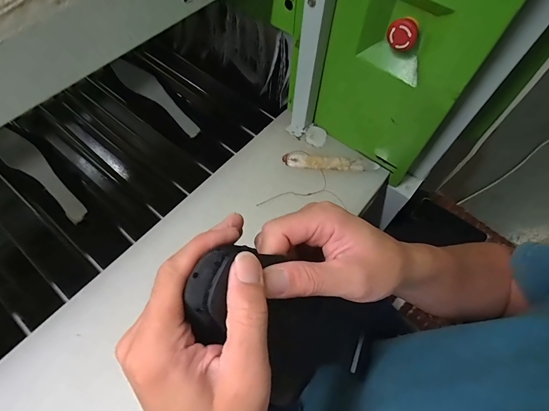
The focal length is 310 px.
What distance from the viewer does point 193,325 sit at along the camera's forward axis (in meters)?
0.183

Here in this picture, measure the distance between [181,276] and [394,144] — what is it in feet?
1.437

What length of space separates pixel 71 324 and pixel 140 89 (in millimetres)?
442

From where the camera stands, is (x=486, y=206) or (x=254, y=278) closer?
(x=254, y=278)

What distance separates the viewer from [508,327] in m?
0.256

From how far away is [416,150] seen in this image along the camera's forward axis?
500 millimetres

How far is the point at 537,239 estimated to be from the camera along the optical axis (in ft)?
4.379

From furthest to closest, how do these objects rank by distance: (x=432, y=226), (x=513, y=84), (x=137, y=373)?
(x=432, y=226)
(x=513, y=84)
(x=137, y=373)

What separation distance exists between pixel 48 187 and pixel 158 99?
10.01 inches

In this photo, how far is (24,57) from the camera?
303 mm

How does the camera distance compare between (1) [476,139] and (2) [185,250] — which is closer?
(2) [185,250]

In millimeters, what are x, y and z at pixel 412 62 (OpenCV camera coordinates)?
(182, -189, 419)

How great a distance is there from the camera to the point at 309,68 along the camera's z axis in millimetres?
496

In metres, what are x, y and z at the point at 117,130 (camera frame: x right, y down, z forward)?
(-0.328, -0.157, 0.658)

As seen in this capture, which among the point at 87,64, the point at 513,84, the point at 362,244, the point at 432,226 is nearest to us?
the point at 362,244

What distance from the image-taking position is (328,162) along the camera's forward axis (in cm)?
55.4

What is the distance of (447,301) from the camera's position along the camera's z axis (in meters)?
0.327

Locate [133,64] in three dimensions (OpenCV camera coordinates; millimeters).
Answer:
(-284, -285, 639)

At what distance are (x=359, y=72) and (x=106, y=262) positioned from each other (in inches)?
19.83

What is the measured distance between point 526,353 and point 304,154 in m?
0.409

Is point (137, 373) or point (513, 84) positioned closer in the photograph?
point (137, 373)

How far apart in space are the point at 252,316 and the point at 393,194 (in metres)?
0.487

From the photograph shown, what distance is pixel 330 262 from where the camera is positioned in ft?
0.747
